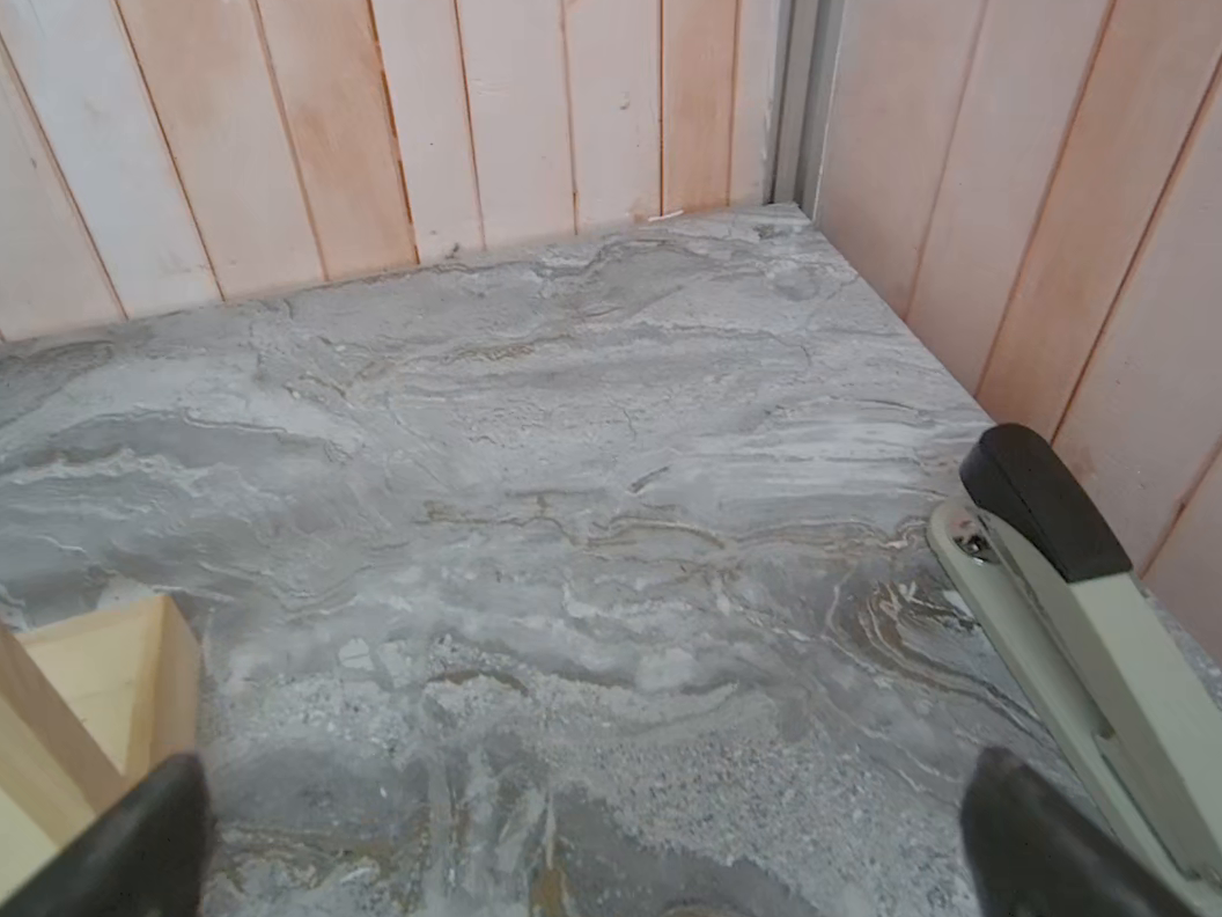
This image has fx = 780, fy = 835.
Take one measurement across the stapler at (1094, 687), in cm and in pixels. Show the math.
Real size ≈ 5.0 cm
Opposite edges: (1045, 719), (1171, 638)
Size in the image = √((1171 − 1045)² + (719 − 638)²) = 150 px
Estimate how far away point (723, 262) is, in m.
0.532
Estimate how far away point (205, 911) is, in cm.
25.3
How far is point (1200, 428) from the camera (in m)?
0.322
